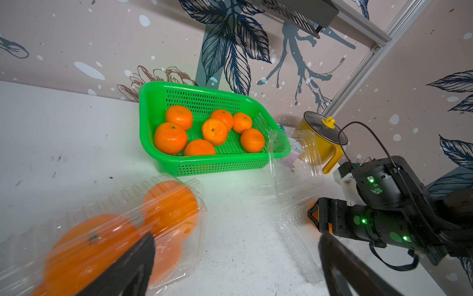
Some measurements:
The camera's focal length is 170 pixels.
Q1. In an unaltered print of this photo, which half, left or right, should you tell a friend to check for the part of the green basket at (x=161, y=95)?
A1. Left.

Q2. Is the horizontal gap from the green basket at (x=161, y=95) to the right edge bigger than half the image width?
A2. Yes.

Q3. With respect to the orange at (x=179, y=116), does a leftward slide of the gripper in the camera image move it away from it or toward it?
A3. Toward it.

